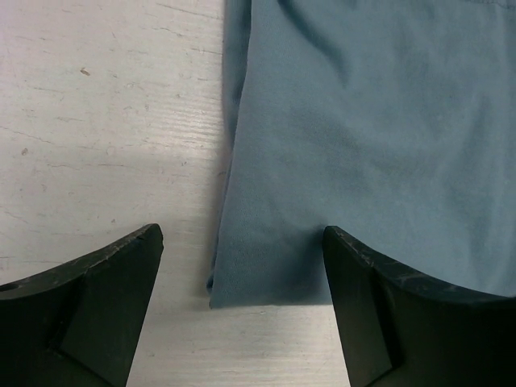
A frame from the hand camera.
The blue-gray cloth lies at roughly 159 mm from the camera.
